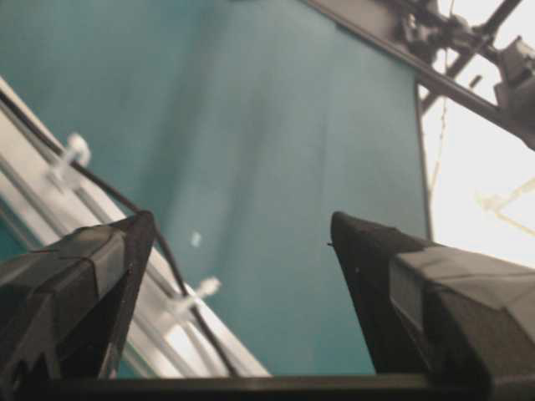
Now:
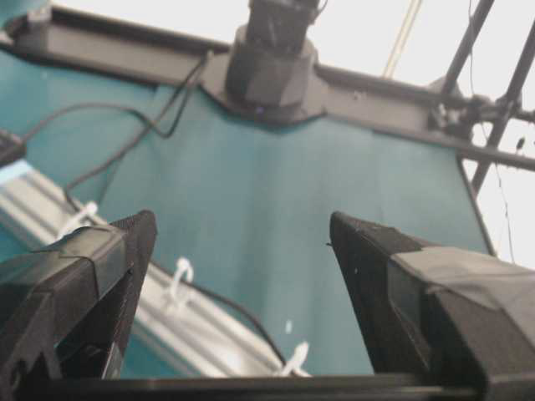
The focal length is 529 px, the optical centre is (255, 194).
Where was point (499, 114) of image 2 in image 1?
[470, 45]
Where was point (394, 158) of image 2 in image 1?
[351, 63]
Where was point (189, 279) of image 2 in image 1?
[83, 163]
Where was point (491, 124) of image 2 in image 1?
[456, 53]
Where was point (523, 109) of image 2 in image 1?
[494, 46]
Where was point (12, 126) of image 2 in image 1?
out of view
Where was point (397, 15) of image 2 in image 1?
out of view
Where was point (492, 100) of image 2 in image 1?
[469, 27]
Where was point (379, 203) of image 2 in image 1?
[325, 112]
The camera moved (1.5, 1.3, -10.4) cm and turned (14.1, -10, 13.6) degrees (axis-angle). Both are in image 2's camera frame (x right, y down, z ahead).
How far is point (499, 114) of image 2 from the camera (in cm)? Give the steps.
Same point in image 1: (470, 45)
Lens distortion: small
Corrected for the turn = (470, 45) rotated by (-14.1, 10, -13.6) degrees = (543, 113)
Disparity in x = 543 - 499 = 44 px
Pixels from centre = 543 - 255 = 288 px
Depth = (focal length · move right - pixels from centre · move ahead) / disparity = (529 · 1.5 - 288 · (-10.4)) / 44 = (793.5 - (-2995.2)) / 44 = 3788.7 / 44 = 86.1 cm
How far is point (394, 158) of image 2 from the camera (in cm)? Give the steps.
Same point in image 1: (351, 63)
Lens distortion: small
Corrected for the turn = (351, 63) rotated by (-14.1, 10, -13.6) degrees = (426, 162)
Disparity in x = 426 - 394 = 32 px
Pixels from centre = 426 - 255 = 171 px
Depth = (focal length · move right - pixels from centre · move ahead) / disparity = (529 · 1.5 - 171 · (-10.4)) / 32 = (793.5 - (-1778.4)) / 32 = 2571.9 / 32 = 80.4 cm
